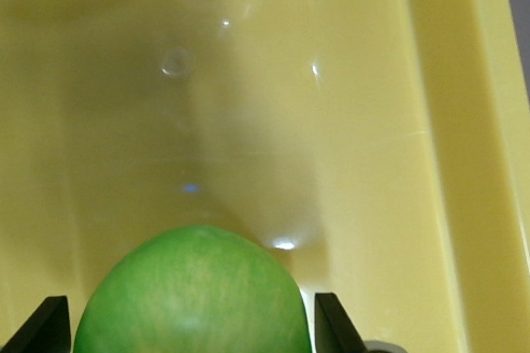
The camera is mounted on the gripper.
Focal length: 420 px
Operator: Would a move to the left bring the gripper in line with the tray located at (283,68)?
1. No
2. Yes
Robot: 1. No
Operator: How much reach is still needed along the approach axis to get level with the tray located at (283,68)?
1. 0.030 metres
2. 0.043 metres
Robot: 1. 0.030 metres
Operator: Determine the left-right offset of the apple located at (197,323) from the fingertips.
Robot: 0.004 metres right
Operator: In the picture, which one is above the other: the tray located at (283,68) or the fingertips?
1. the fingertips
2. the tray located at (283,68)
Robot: 2. the tray located at (283,68)
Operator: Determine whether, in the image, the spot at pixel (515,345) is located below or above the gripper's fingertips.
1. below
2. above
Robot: 1. below
